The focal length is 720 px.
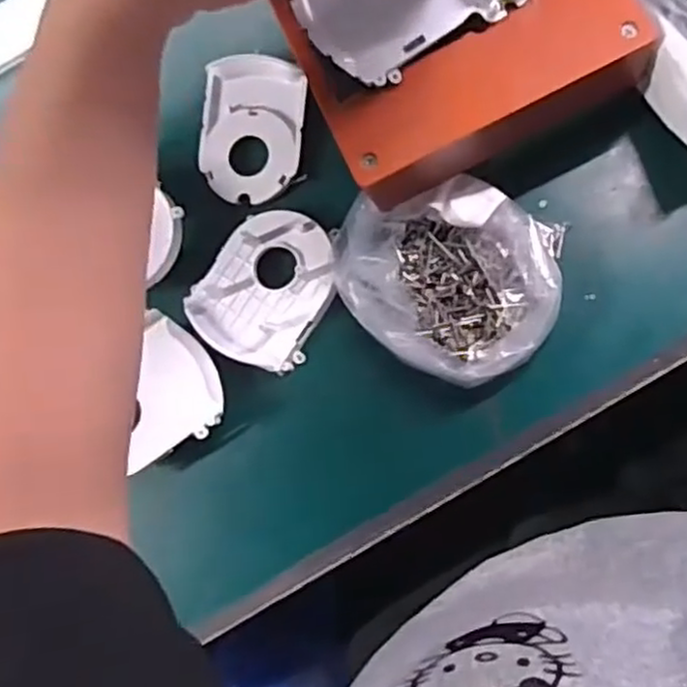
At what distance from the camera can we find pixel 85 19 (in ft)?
0.805

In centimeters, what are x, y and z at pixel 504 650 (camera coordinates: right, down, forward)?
(6.2, 11.3, 26.9)

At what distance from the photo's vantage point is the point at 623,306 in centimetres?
35.4

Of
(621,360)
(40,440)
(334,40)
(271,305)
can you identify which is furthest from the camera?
(271,305)

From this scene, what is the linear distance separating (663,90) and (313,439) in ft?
0.845

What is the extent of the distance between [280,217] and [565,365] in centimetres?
17.3

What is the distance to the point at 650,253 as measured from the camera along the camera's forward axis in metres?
0.355

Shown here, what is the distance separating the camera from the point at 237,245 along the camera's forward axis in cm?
39.7

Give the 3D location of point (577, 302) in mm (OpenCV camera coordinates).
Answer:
(125, -22, 361)

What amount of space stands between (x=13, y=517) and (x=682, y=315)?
0.981 feet

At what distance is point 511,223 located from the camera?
0.348m

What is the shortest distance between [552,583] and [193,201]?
282mm

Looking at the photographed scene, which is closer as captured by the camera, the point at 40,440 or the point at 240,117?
the point at 40,440

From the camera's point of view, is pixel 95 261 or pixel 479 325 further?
pixel 479 325

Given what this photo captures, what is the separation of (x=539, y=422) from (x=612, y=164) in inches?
5.64

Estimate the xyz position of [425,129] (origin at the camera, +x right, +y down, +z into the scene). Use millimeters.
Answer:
(39, -100, 323)

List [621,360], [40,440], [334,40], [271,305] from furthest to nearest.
1. [271,305]
2. [621,360]
3. [334,40]
4. [40,440]

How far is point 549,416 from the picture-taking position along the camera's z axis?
0.364 meters

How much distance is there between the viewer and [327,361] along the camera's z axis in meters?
0.395

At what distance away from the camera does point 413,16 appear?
0.312 m

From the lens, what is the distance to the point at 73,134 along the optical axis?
0.249m

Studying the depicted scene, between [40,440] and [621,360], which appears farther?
[621,360]

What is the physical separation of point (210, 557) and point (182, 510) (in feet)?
0.108
